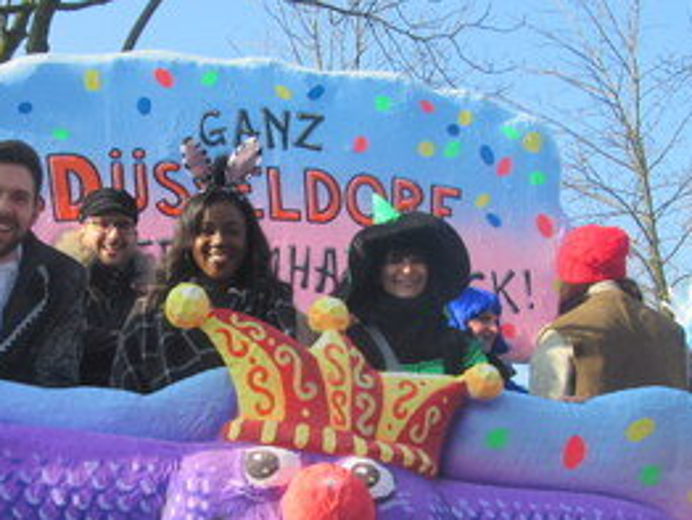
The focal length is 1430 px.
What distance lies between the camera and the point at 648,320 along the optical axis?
4.08 meters

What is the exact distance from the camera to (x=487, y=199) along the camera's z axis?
17.6 feet

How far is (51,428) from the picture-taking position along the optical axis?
2941mm

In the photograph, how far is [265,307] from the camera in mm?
3588

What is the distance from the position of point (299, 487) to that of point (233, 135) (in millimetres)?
2458

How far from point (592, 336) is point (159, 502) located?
61.0 inches

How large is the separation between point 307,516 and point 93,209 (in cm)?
166

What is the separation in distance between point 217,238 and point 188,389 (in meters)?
0.59

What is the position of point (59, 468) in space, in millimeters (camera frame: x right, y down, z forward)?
(-584, 424, 2855)

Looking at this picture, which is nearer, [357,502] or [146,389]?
[357,502]

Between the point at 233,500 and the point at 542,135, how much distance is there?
9.92ft

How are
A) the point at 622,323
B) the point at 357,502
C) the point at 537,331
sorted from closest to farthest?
the point at 357,502, the point at 622,323, the point at 537,331

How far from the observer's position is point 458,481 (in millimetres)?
3232

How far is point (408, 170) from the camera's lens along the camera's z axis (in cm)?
529

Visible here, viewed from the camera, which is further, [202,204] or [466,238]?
[466,238]

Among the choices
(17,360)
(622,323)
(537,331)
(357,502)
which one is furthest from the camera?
(537,331)

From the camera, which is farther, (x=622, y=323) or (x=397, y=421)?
(x=622, y=323)

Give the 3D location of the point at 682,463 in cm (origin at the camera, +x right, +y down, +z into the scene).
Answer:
(81, 49, 346)

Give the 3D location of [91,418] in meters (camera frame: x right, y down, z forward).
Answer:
(-0.54, 0.34, 2.99)

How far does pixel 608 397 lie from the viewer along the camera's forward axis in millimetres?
3471

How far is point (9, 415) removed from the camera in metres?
2.93

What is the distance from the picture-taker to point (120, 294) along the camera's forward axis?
413 centimetres

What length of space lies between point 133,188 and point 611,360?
5.98 feet
